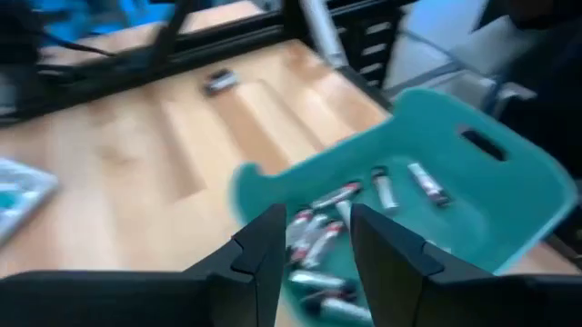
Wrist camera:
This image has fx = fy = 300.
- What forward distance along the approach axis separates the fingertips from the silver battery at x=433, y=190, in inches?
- 5.9 inches.
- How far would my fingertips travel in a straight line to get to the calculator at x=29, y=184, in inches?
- Estimated at 12.6 inches.
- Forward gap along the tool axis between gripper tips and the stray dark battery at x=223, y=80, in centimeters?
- Close to 31.2 centimeters.
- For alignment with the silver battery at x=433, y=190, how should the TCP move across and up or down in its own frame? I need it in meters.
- Move 0.118 meters right and 0.057 meters down.
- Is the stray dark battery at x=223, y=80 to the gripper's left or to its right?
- Going by the photo, left.
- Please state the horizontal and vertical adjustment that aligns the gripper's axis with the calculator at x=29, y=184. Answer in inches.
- It's 10.6 inches left and 2.3 inches down in the gripper's frame.
